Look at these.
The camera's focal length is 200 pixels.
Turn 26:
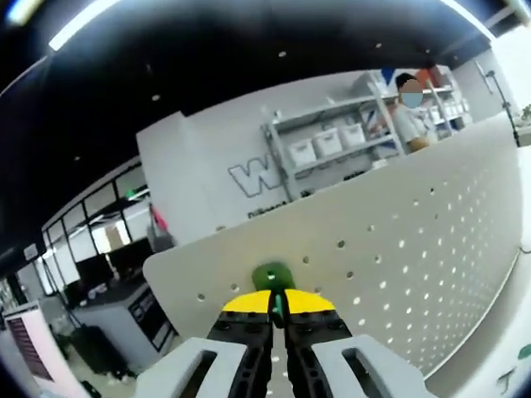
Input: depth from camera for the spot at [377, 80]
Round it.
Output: 219 centimetres
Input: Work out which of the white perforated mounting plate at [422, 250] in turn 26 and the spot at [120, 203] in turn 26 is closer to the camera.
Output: the white perforated mounting plate at [422, 250] in turn 26
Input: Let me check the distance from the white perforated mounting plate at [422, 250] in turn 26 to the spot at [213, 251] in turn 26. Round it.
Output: 17 centimetres
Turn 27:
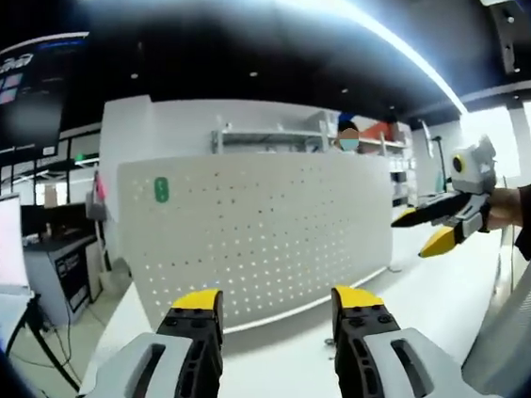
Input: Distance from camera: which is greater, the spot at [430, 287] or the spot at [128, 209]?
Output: the spot at [430, 287]
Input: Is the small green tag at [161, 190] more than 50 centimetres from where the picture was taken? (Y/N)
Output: N
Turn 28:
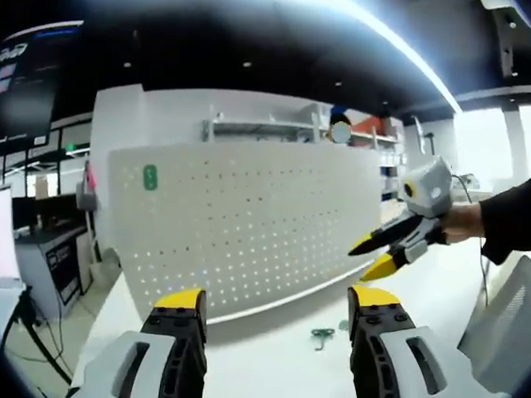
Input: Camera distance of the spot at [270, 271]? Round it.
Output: 42 centimetres
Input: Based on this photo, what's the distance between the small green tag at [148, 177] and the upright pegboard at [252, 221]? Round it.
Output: 22 centimetres
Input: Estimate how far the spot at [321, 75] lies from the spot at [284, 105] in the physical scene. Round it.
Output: 83 centimetres
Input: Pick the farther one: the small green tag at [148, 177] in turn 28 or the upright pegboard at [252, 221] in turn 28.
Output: the upright pegboard
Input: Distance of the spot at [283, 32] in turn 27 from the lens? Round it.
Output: 164 centimetres
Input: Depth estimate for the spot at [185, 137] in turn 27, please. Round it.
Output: 259 centimetres
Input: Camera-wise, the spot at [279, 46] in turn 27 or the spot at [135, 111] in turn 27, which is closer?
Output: the spot at [279, 46] in turn 27
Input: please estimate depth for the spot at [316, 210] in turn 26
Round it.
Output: 12 centimetres
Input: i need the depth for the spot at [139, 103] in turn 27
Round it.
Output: 220 centimetres
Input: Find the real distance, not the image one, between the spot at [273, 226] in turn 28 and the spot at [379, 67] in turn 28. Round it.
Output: 338 centimetres
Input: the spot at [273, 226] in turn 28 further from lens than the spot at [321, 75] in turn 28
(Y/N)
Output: N
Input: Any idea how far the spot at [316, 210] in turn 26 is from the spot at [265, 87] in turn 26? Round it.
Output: 293 centimetres
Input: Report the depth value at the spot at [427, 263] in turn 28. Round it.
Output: 45 centimetres
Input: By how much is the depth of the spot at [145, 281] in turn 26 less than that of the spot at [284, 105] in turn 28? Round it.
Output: 154 centimetres
